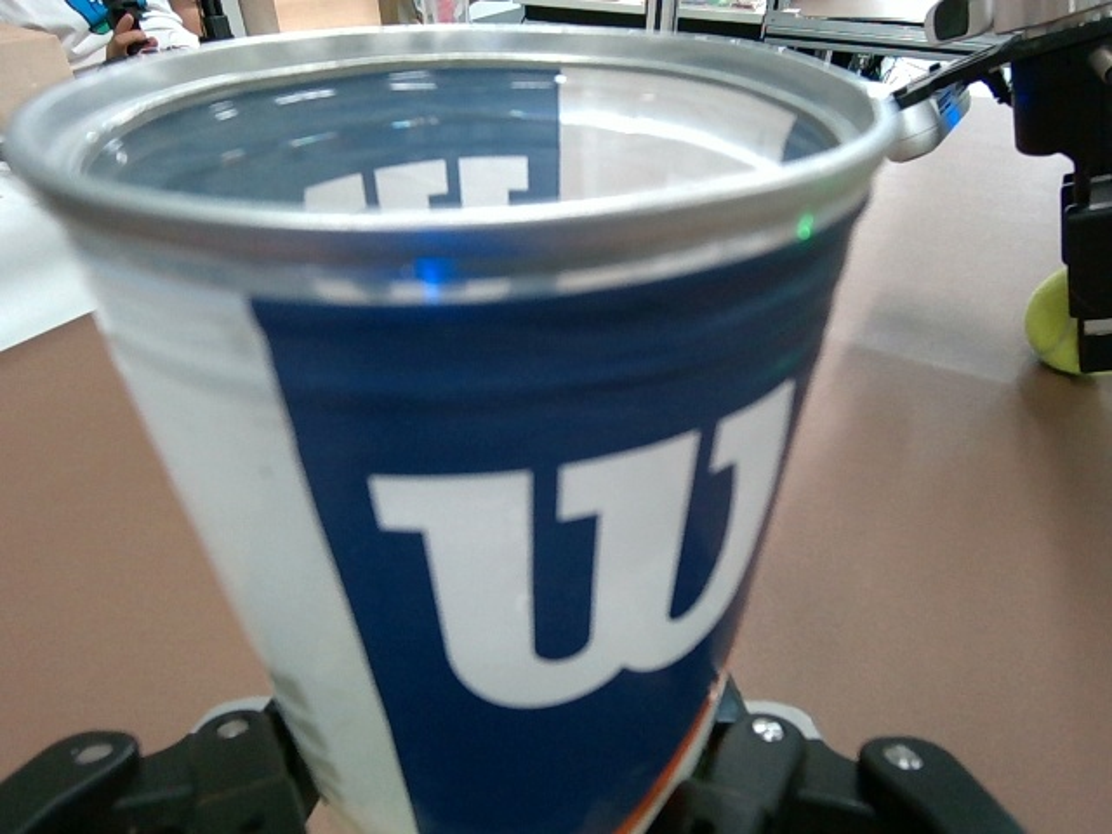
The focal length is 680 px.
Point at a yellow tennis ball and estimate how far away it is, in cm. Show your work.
Position in the image: (1052, 330)
Endpoints: (1047, 278), (1054, 366)
Span in pixels = √((1054 - 1047)² + (366 - 278)²) = 88 px
Actual span ≈ 5.1 cm
Distance from the camera = focal length · actual span / span in pixels = 680 · 5.1 / 88 = 39.4 cm
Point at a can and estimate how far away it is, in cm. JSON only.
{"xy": [464, 299], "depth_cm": 5.5}
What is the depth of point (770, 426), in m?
0.078
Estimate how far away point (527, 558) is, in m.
0.069
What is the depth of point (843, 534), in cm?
29.7
